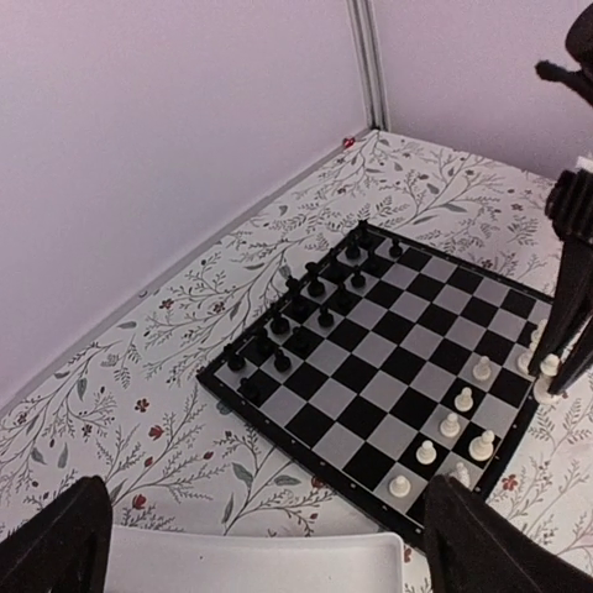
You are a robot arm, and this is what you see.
Prompt: In the wrist view, how should the gripper be shifted to sit in line with the white tray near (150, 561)?
Response: The move is 0.099m left and 0.249m down.

Prompt: Along the direction of approach, how far does the board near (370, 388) lie ahead of the tips?
Response: 0.222m in the pointing direction.

Prompt: What is the remaining forward travel for the fingers to reach the white tray?
Response: I'd say 0.108m.

Prompt: Is the white pawn near (426, 454) sitting left or right of the fingertips?
Response: Confirmed: right.

Prompt: gripper to the board: go left or go right?
Response: Right, as far as I can tell.

